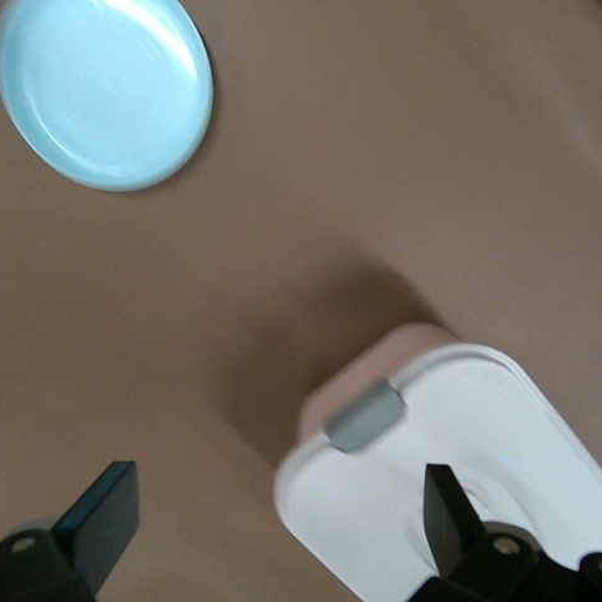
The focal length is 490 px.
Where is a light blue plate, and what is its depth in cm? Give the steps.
Location: (104, 80)
Edges: (1, 95), (212, 95)
Size in the image = 212 − 1 = 211 px
Actual size ≈ 18.7 cm
Distance = focal length × actual size ÷ size in the image = 490 × 18.7 ÷ 211 = 43.4 cm
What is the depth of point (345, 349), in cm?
53.2
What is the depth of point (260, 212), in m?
0.49
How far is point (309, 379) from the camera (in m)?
0.54
